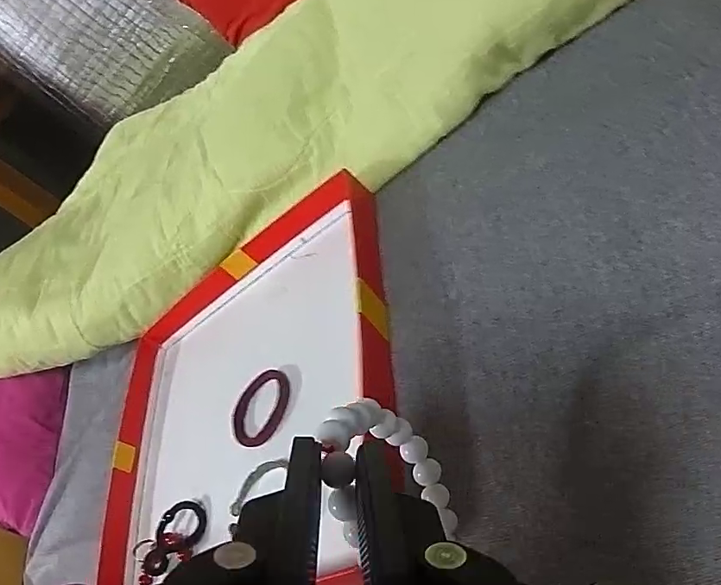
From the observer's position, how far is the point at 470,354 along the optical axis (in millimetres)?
245

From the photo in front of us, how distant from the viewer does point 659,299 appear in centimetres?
19.2

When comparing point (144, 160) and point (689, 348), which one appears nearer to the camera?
point (689, 348)

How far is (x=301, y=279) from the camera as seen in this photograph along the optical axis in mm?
375

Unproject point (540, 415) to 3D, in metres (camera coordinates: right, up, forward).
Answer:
(0.073, -0.049, 0.202)

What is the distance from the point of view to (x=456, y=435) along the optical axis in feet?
0.736

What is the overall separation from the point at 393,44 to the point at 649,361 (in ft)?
0.931

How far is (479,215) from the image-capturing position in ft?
0.958

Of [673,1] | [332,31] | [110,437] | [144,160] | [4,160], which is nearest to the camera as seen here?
[673,1]

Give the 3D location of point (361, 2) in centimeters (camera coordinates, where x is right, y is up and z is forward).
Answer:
(0.3, 23.6, 38.5)

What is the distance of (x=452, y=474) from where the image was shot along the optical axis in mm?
214

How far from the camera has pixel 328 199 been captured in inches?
14.90

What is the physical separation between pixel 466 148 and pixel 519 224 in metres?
0.090

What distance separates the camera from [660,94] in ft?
0.794

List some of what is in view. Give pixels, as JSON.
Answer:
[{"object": "white bead bracelet", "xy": [409, 449]}]

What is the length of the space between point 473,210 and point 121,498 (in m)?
0.341

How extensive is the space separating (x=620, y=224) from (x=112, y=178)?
0.631 meters
